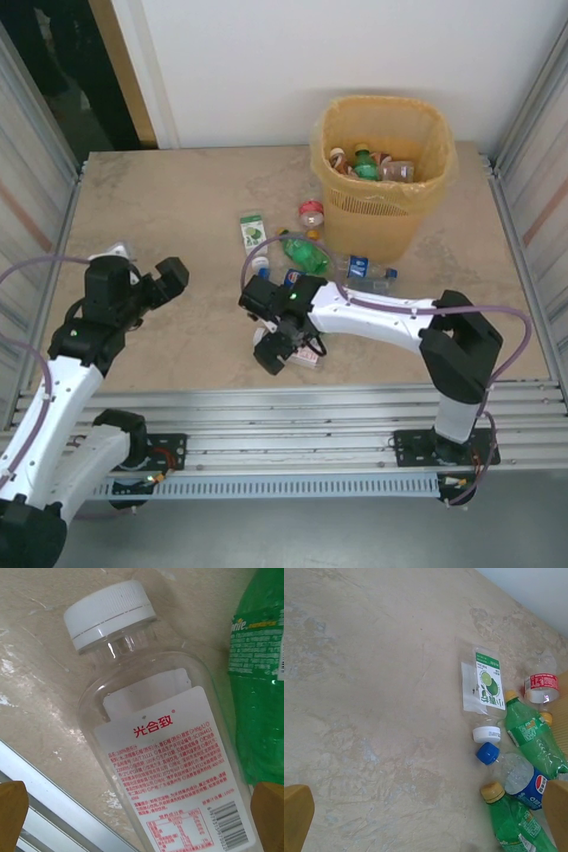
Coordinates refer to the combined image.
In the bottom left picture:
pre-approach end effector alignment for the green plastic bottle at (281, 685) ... 6 centimetres to the right / 4 centimetres up
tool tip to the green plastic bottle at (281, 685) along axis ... 3 centimetres
